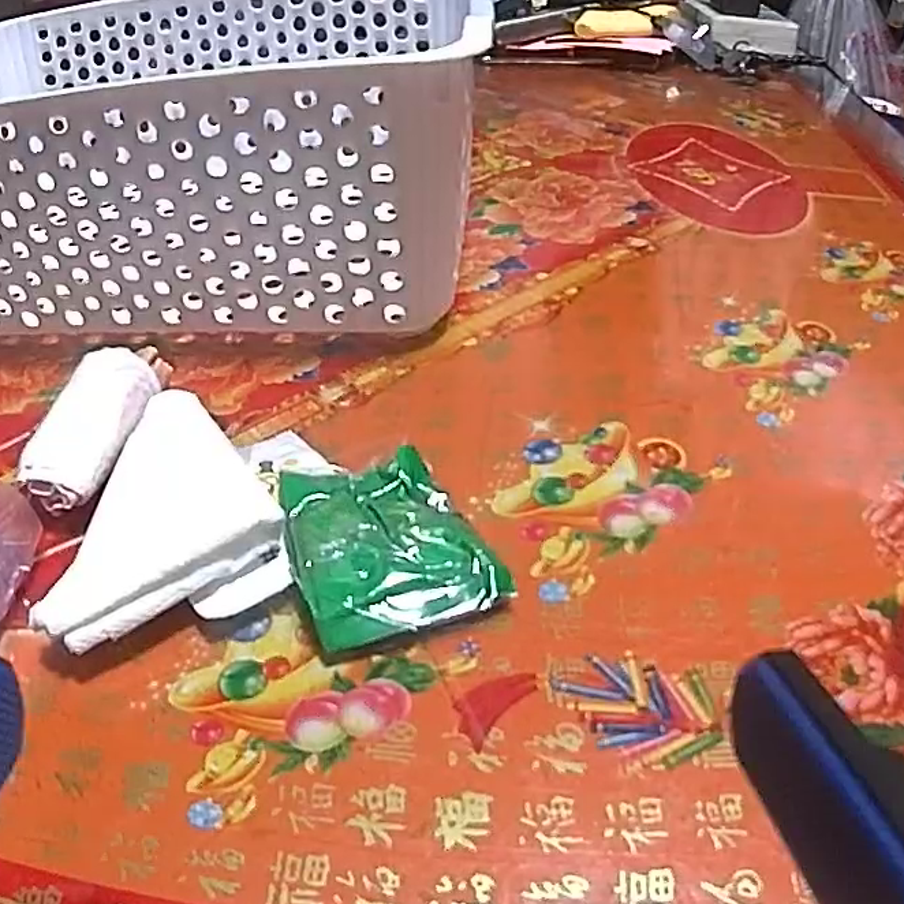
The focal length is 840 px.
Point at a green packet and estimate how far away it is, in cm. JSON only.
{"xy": [383, 555], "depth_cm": 23.7}
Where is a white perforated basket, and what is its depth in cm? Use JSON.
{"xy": [253, 153], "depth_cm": 27.9}
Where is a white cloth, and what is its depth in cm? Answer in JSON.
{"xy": [185, 518], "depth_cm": 23.5}
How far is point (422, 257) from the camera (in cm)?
31.1
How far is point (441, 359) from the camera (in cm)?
33.7
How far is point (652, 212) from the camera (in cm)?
43.0
